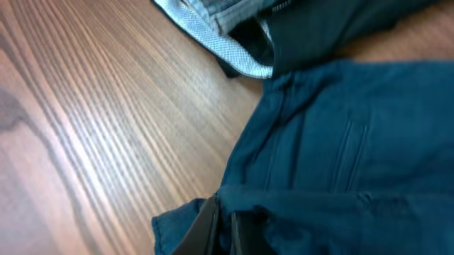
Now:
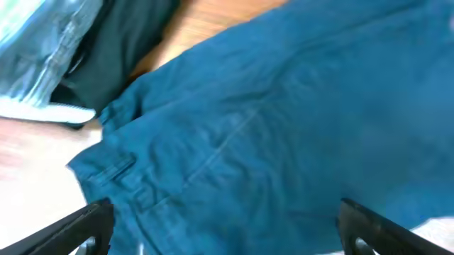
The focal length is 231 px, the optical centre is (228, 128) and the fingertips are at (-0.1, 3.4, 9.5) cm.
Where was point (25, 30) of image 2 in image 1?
out of view
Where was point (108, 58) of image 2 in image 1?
[327, 19]
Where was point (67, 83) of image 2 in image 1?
[263, 21]
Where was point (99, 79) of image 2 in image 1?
[301, 38]
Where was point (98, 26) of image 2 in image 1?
out of view
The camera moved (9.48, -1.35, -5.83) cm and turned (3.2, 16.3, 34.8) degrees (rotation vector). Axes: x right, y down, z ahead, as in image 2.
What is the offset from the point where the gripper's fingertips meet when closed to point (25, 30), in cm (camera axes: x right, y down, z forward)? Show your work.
In image 1: out of view, so can't triangulate
Estimated depth ≈ 19.3 cm
Right of the camera ≈ -17.2 cm
Down from the camera ≈ -8.3 cm
Offset = (right, down, depth) - fingertips = (-17.2, -8.3, 19.3) - (-0.1, 3.4, 9.5) = (-17.1, -11.7, 9.8) cm
Would the fingertips close on that exact spot? no
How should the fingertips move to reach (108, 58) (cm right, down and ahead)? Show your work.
In image 1: (327, 19)
Lens distortion: small
Without the rotation = (327, 19) rotated by (-3.2, -16.3, -34.8) degrees = (189, 22)
Parallax in x = 189 - 108 = 81 px
Pixels from centre = 189 - 228 = -39 px
Depth = (focal length * move right - pixels from centre * move ahead) / parallax = (231 * 9.48 - (-39) * (-5.83)) / 81 = (2189.88 - 227.37) / 81 = 1962.51 / 81 = 24.2 cm
Right of the camera = (x - centre x) * depth / focal length = (108 - 228) * 24.2 / 231 = -12.6 cm
Down from the camera = (y - centre y) * depth / focal length = (58 - 128) * 24.2 / 231 = -7.3 cm
Offset = (right, down, depth) - fingertips = (-12.6, -7.3, 24.2) - (-0.1, 3.4, 9.5) = (-12.5, -10.7, 14.7) cm
Would the fingertips close on that exact spot? no
